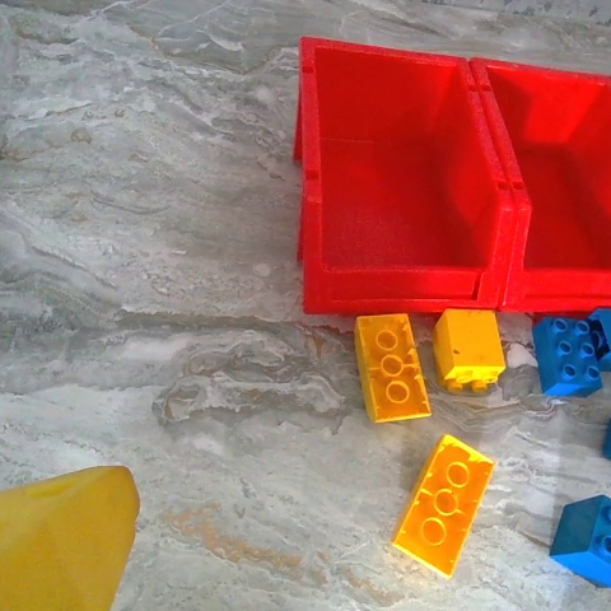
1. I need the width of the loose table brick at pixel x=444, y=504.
The span of the loose table brick at pixel x=444, y=504 from edge to edge is 3.4cm.
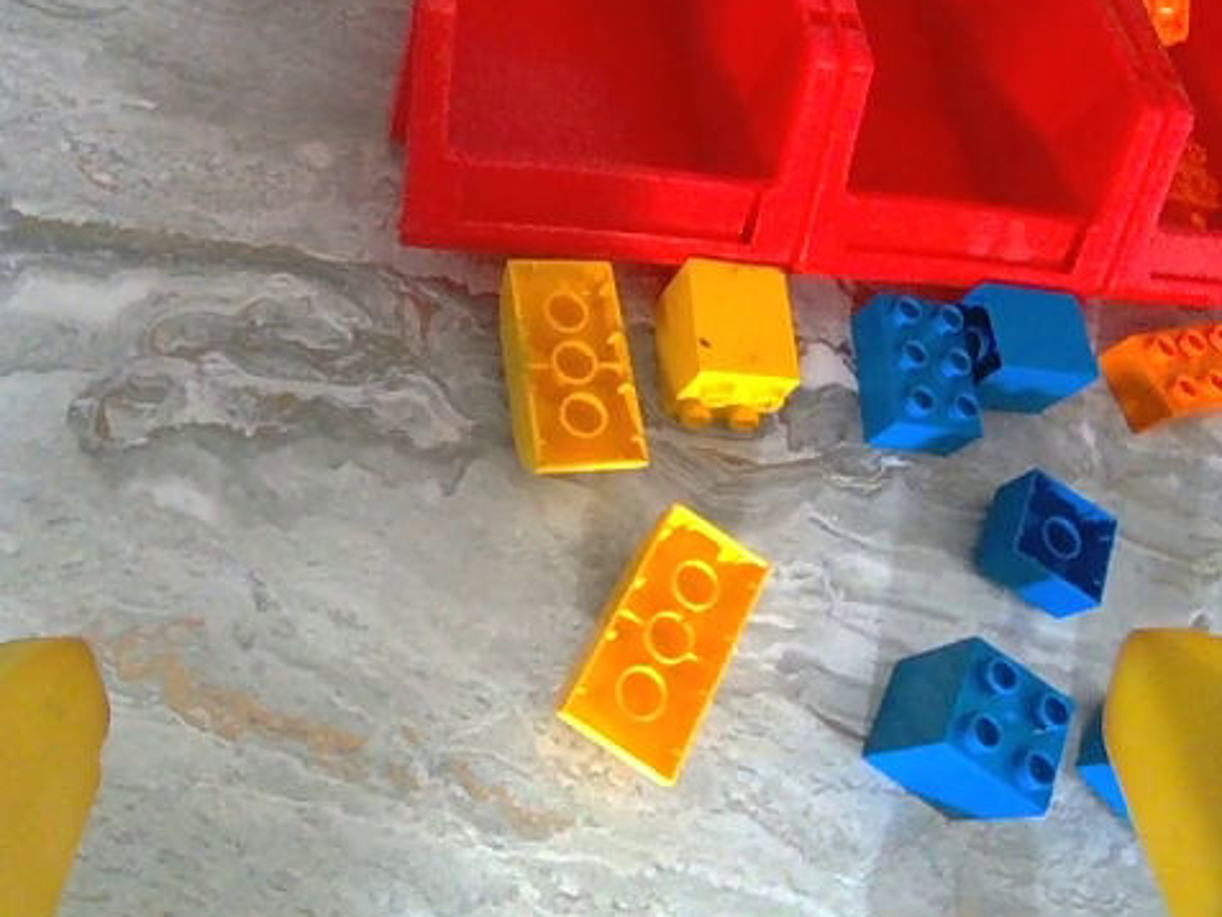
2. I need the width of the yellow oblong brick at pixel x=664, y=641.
The span of the yellow oblong brick at pixel x=664, y=641 from edge to edge is 3.3cm.
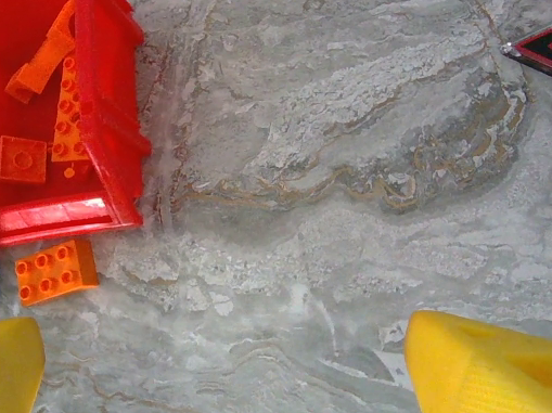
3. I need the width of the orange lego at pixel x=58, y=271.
The span of the orange lego at pixel x=58, y=271 from edge to edge is 3.2cm.
